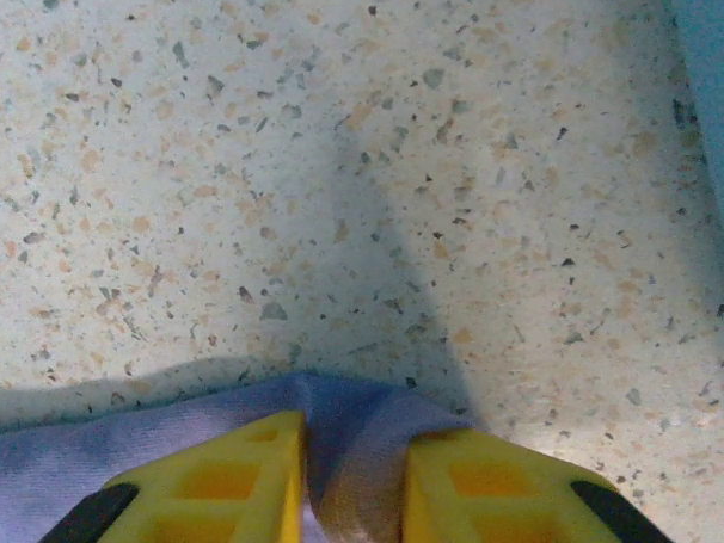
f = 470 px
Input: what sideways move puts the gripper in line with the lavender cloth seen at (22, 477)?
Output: For the lavender cloth seen at (22, 477): 7.5 cm left.
